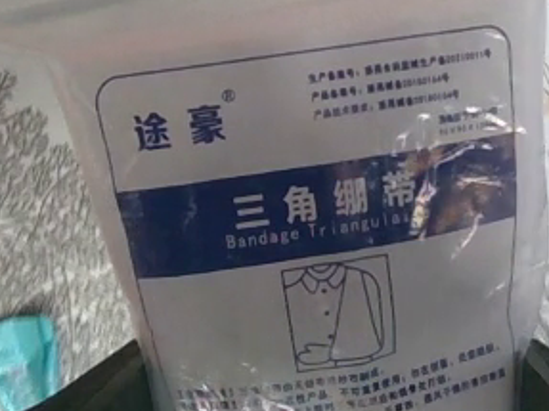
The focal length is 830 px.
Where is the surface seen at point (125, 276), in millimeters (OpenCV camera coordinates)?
(-21, 10, 120)

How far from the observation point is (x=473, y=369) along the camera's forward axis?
0.128m

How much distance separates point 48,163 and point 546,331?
0.182m

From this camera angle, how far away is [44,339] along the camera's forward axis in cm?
25.3

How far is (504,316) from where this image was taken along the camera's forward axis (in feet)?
0.413

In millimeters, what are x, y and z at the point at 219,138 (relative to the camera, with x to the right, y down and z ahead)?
(-7, -9, 112)

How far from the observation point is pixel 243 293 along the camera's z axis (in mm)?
120

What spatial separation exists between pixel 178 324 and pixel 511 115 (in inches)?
2.24

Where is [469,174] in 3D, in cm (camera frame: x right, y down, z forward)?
(2.8, -0.4, 11.7)

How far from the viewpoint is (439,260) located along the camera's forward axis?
12.1cm

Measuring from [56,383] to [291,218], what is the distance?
16.4cm

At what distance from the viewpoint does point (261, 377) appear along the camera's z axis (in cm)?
12.5

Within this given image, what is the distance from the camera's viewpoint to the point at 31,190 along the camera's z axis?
246 millimetres

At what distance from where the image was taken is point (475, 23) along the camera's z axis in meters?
0.111

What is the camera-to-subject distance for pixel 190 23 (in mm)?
108

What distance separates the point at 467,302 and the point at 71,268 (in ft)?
0.519
